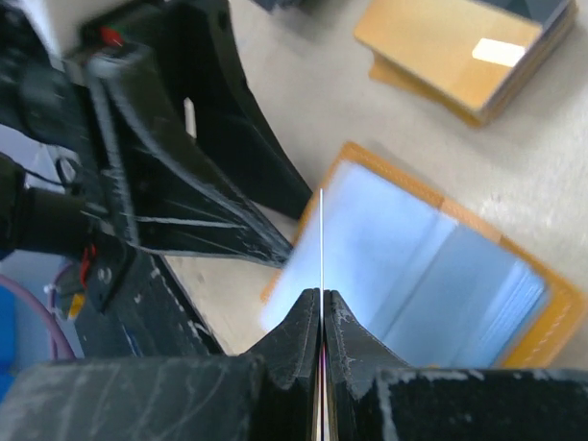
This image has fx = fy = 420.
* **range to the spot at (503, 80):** 15.0 cm
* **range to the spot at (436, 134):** 19.9 cm
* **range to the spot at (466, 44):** 16.3 cm
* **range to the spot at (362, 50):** 24.6 cm
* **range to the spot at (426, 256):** 16.9 cm
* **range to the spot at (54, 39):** 15.1 cm
